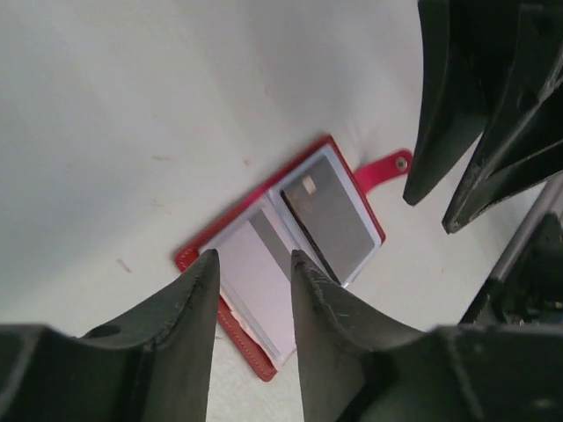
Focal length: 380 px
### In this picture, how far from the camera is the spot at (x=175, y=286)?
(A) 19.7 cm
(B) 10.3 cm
B

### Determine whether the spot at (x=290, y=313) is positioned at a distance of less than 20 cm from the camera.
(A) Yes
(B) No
B

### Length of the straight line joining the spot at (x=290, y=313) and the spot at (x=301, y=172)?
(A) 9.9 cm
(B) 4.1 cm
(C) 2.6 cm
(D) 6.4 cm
A

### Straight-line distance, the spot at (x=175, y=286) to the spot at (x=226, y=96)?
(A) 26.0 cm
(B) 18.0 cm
B

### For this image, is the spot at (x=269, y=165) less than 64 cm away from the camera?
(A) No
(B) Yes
B

